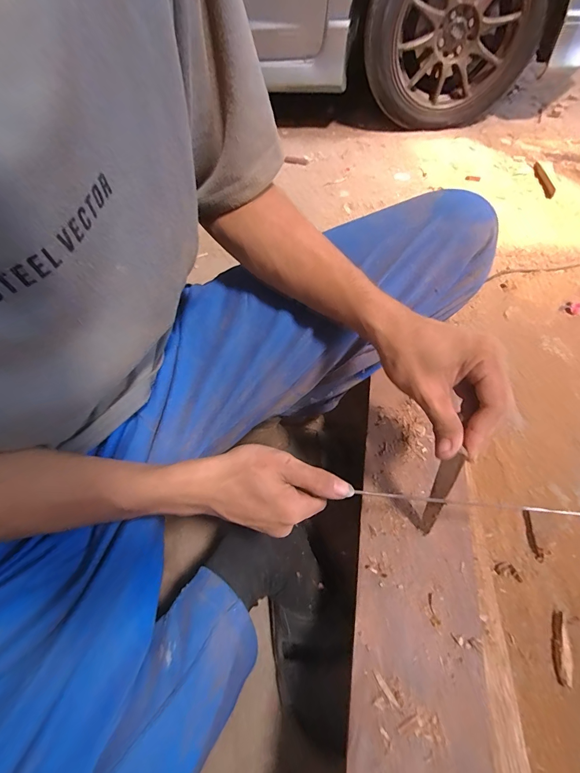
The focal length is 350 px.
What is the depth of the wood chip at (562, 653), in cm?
43.5
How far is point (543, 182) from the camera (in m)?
1.174
